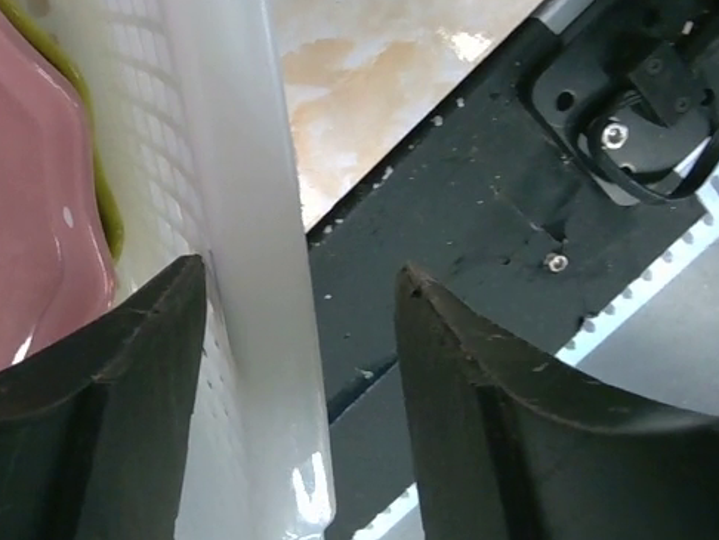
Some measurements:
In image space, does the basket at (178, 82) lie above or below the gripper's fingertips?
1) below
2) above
2
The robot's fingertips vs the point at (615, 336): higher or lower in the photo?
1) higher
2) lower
1
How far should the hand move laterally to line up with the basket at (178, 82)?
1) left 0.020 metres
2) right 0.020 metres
1
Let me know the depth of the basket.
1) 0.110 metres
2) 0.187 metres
1
